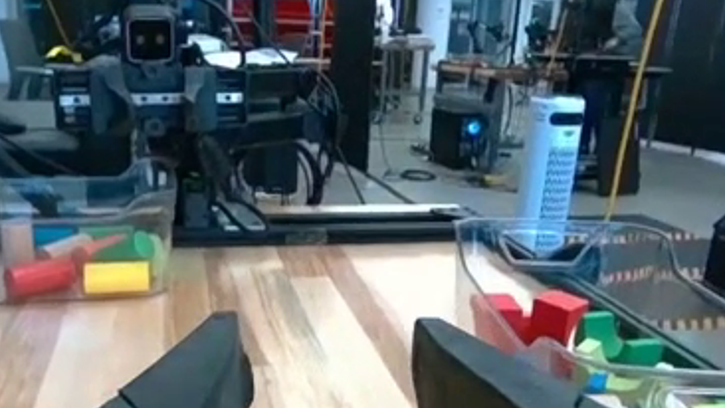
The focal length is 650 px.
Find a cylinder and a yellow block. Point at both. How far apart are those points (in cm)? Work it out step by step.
Cylinder: at (38, 278), depth ~ 60.8 cm
Yellow block: at (113, 278), depth ~ 61.7 cm
Gap in the image plane ~ 6.9 cm
Depth gap = 61.7 - 60.8 = 0.9 cm
Distance = sqrt(gap in the image plane**2 + depth gap**2) = sqrt(6.9**2 + 0.9**2) = 7.0 cm
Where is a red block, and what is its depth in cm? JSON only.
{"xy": [559, 309], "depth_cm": 48.1}
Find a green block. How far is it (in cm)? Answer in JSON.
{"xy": [642, 349], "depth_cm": 49.1}
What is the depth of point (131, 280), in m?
0.62
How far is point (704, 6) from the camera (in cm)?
558.9
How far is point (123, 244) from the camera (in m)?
0.62
